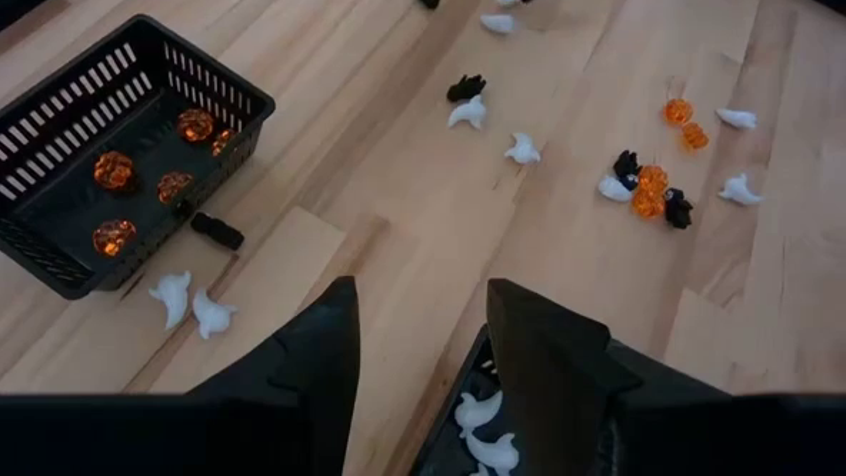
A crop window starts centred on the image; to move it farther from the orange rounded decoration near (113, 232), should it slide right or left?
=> right
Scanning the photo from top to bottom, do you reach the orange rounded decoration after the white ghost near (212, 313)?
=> no
